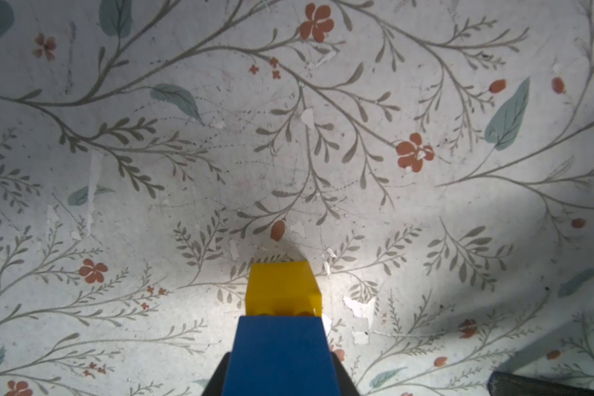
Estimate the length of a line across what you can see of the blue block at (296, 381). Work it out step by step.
Real size ≈ 3.1 cm
Endpoints: (224, 381), (337, 381)
Size in pixels = 337 - 224 = 113 px
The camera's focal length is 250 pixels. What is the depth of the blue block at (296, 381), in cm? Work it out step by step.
Depth = focal length · real size / size in pixels = 250 · 3.1 / 113 = 6.9 cm
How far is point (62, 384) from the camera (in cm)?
14.9
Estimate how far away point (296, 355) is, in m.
0.078
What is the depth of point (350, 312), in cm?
14.6
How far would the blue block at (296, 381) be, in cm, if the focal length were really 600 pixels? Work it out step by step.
Depth = focal length · real size / size in pixels = 600 · 3.1 / 113 = 16.5 cm
